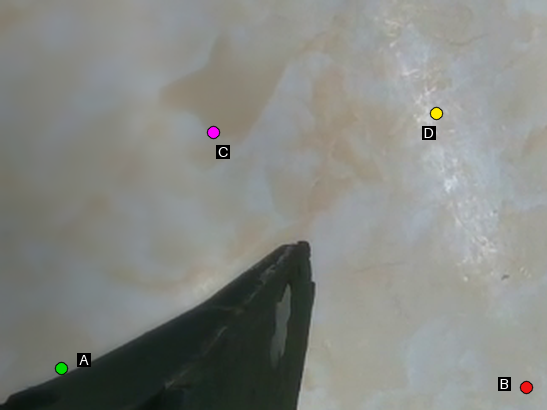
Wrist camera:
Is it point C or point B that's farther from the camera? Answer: point B
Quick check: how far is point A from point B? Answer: around 175 millimetres
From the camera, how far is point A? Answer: around 249 millimetres
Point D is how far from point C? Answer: around 82 millimetres
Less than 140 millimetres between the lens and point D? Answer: no
